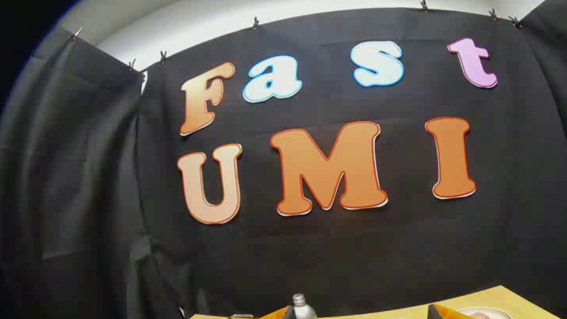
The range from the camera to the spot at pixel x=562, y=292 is 41.7 centimetres.
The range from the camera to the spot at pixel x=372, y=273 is 71.6 centimetres.
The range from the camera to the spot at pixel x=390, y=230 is 72.5 centimetres.
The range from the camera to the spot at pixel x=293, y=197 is 84.0 centimetres.
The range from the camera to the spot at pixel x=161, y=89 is 117.7 centimetres.
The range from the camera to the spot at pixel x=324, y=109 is 86.6 centimetres.
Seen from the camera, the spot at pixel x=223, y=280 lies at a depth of 90.4 centimetres.
